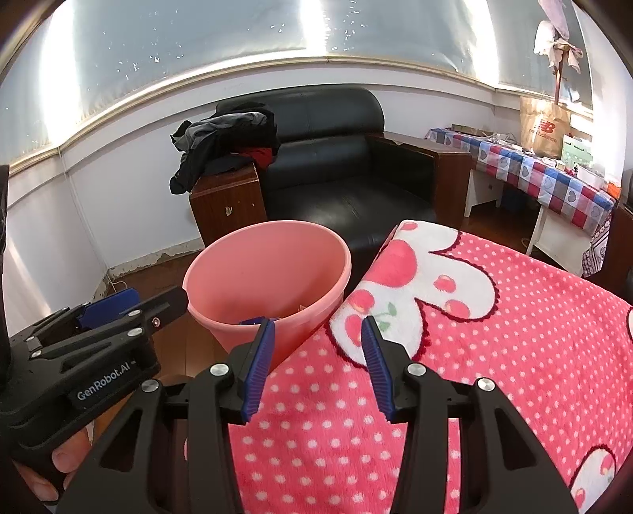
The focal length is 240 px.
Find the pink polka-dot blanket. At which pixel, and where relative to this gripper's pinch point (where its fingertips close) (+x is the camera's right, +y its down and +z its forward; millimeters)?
[475, 356], offset (158, 60, 66)

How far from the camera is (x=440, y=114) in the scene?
1334mm

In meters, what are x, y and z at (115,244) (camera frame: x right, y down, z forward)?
(-1.282, -0.104, 1.151)

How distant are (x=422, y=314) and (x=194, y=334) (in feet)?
2.916

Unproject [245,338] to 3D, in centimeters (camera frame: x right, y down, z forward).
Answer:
(-7.1, 7.7, 22.6)

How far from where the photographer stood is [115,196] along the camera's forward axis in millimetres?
1006

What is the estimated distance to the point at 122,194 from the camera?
102.0 centimetres

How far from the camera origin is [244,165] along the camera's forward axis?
2.207 feet

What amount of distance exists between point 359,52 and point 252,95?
2.106 feet

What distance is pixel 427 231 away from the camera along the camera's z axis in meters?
0.357

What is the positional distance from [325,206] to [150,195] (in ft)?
3.318

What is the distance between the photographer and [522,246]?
1073 mm

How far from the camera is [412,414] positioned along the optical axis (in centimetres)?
6.2

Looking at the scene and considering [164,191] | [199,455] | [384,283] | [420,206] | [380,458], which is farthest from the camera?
[164,191]

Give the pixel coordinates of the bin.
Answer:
(269, 277)

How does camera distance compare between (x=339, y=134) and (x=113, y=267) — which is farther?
(x=113, y=267)

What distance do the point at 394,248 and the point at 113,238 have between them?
5.255 feet

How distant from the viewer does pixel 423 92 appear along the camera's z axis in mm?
1206

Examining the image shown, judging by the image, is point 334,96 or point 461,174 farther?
point 334,96
